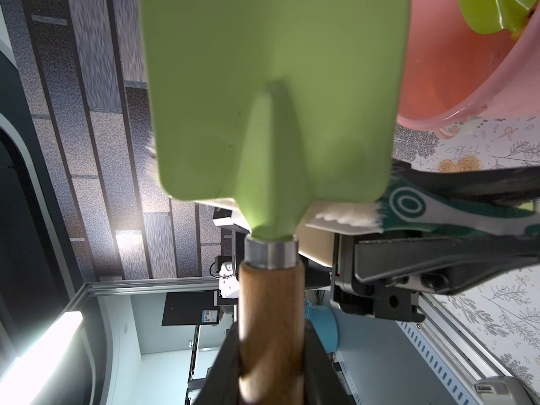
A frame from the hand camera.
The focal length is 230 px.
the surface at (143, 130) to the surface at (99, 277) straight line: 51.8 centimeters
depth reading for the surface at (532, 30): 19.3 centimeters
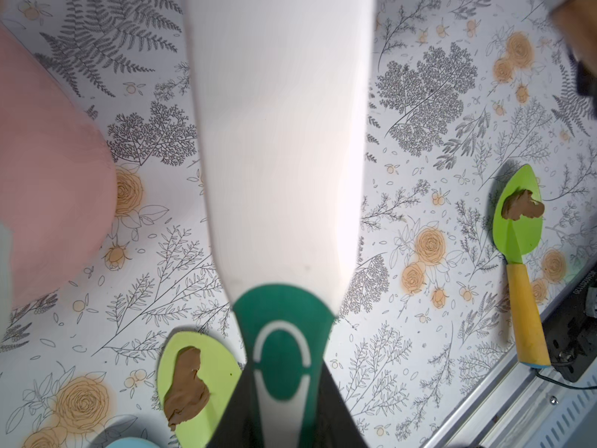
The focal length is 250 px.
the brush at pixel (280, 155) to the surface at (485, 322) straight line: 36.7 centimeters
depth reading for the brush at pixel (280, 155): 4.5 centimeters
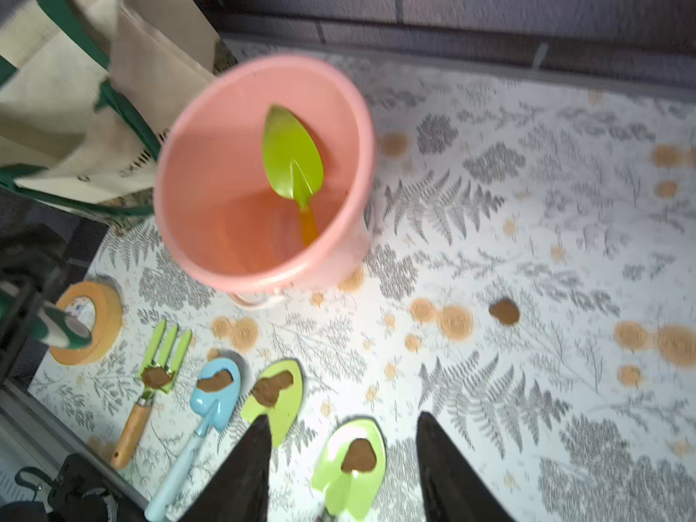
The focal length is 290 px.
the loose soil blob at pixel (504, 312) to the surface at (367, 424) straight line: 20.5 centimeters
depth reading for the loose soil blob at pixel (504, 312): 35.0 centimeters
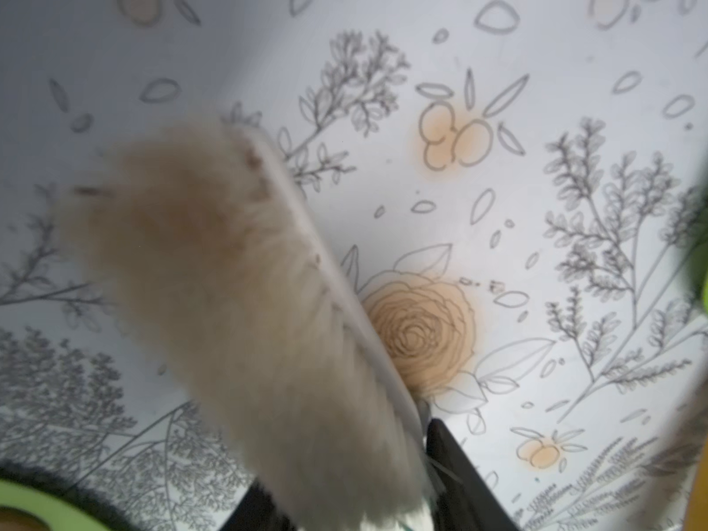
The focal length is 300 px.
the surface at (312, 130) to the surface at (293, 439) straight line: 7.7 centimeters
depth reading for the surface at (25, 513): 9.6 centimeters
